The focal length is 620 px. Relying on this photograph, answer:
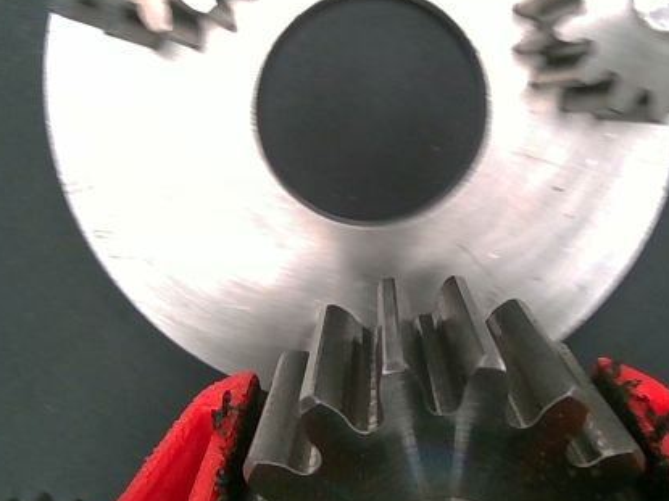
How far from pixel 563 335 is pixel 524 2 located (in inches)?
3.03

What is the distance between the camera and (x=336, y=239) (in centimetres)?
14.0

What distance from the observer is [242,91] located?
0.132 meters

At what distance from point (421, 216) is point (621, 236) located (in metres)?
0.047

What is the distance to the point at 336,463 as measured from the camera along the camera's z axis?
0.070 m

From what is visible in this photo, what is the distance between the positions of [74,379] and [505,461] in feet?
0.388

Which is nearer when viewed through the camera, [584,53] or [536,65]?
[584,53]

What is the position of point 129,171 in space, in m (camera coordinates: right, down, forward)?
(-0.044, -0.017, 0.136)

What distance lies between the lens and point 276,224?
139mm

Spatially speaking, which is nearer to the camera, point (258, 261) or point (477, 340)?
point (477, 340)

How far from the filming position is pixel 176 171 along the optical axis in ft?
0.447

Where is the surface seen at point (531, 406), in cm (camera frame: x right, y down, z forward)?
(2.2, 1.8, 7.0)

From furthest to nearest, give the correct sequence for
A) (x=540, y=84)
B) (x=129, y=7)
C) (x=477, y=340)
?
(x=540, y=84) → (x=129, y=7) → (x=477, y=340)

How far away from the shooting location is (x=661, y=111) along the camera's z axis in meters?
0.105

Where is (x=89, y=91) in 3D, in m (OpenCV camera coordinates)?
(-0.051, -0.034, 0.131)

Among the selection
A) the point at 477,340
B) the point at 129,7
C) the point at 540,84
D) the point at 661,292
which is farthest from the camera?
the point at 661,292

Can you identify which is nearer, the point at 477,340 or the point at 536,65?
the point at 477,340

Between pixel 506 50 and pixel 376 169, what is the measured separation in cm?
3.9

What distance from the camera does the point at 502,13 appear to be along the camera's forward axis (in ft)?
0.416

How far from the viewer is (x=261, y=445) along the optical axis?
73mm

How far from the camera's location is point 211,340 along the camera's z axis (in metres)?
0.146

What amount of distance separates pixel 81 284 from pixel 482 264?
0.306 ft

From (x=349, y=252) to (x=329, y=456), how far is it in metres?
0.075
